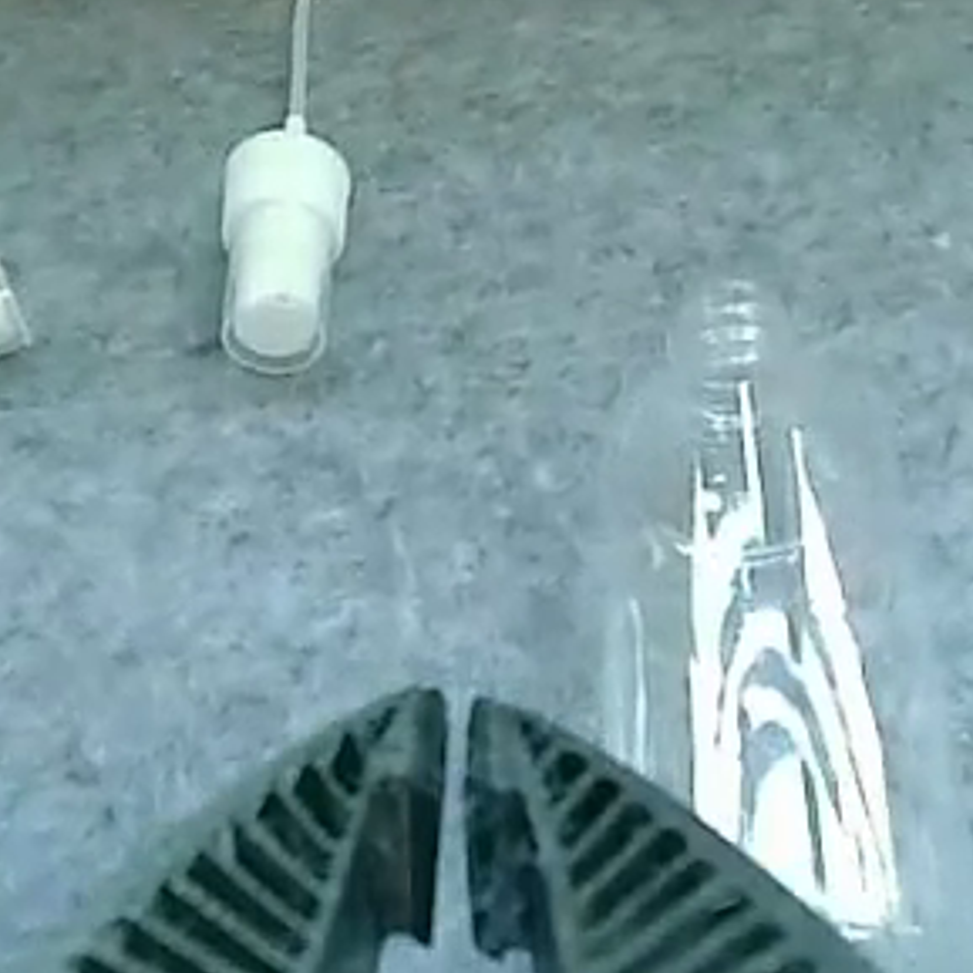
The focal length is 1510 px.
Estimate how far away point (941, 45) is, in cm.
30.9
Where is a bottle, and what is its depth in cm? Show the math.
Location: (769, 691)
Edges: (605, 706), (919, 642)
Apparent size = √((919 − 605)² + (706 − 642)²) = 320 px
Actual size ≈ 4.5 cm
Depth = focal length × actual size / apparent size = 1510 × 4.5 / 320 = 21.2 cm
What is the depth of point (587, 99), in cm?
30.6
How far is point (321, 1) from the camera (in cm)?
33.7
